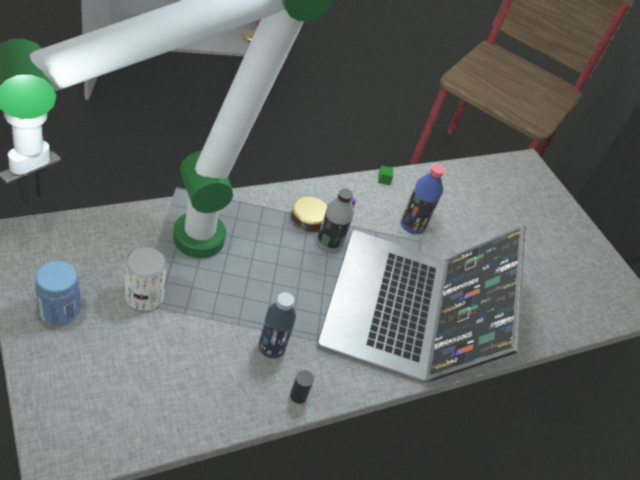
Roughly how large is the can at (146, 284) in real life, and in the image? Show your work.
Physical size ~ 12.4 cm
Edge pixels: (146, 247), (146, 310)
Apparent size = 310 - 247 = 63 px
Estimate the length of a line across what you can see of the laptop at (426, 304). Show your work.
Physical size ~ 37.9 cm
Edge pixels: (328, 308), (520, 301)
Apparent size = sqrt((520 - 328)**2 + (308 - 301)**2) = 192 px
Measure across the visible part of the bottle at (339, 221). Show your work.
Physical size ~ 5.5 cm
Edge pixels: (324, 216), (349, 224)
Apparent size = sqrt((349 - 324)**2 + (224 - 216)**2) = 26 px
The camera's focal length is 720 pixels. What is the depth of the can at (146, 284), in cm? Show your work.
Depth = focal length * physical size / apparent size = 720 * 12.4 / 63 = 141.7 cm
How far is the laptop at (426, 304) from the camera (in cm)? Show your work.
Depth = focal length * physical size / apparent size = 720 * 37.9 / 192 = 142.1 cm
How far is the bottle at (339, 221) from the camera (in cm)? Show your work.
Depth = focal length * physical size / apparent size = 720 * 5.5 / 26 = 152.3 cm
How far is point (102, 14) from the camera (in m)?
2.81
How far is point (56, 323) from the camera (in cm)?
132.4
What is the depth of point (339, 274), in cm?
154.2
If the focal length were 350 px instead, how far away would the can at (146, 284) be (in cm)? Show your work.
Depth = focal length * physical size / apparent size = 350 * 12.4 / 63 = 68.9 cm
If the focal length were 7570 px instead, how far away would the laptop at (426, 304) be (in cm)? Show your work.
Depth = focal length * physical size / apparent size = 7570 * 37.9 / 192 = 1494.3 cm
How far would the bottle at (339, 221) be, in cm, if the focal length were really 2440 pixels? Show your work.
Depth = focal length * physical size / apparent size = 2440 * 5.5 / 26 = 516.2 cm
